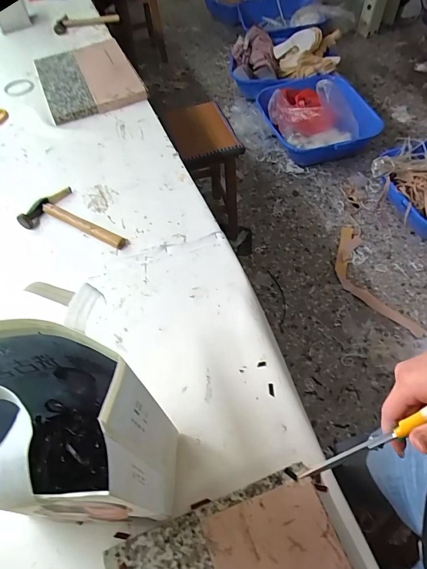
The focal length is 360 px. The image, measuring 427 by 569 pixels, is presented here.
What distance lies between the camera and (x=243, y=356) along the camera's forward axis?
60.6 centimetres

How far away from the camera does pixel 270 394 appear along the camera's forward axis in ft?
1.865

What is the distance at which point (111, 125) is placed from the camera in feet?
3.451

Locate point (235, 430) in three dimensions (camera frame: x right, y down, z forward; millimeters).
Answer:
(33, 220, 546)

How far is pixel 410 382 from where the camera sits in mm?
329

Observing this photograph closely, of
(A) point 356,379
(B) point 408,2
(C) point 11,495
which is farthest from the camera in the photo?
(B) point 408,2

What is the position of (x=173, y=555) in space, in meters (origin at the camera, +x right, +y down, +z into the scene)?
(-0.049, 0.332, 0.444)

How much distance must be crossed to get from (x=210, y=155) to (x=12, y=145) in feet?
2.042

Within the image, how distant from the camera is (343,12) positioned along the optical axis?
7.118ft

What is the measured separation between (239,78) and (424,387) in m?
2.386

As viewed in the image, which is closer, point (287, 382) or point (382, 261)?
point (287, 382)

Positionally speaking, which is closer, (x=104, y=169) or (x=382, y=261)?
(x=104, y=169)

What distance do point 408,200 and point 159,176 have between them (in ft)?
3.629

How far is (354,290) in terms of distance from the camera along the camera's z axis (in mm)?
1475

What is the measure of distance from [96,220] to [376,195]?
141.0 cm

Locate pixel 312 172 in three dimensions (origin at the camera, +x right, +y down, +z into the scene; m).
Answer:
(0.512, -0.576, 1.869)

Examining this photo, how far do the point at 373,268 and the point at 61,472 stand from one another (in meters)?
1.409

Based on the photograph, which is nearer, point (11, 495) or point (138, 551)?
point (11, 495)

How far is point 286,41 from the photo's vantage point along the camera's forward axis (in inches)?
83.37

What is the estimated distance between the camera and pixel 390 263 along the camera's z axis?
5.026 feet

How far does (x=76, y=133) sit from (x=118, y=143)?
0.445 ft

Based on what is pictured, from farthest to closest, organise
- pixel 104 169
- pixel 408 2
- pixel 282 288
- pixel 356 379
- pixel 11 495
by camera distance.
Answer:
pixel 408 2 → pixel 282 288 → pixel 356 379 → pixel 104 169 → pixel 11 495

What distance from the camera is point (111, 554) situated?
0.451 m
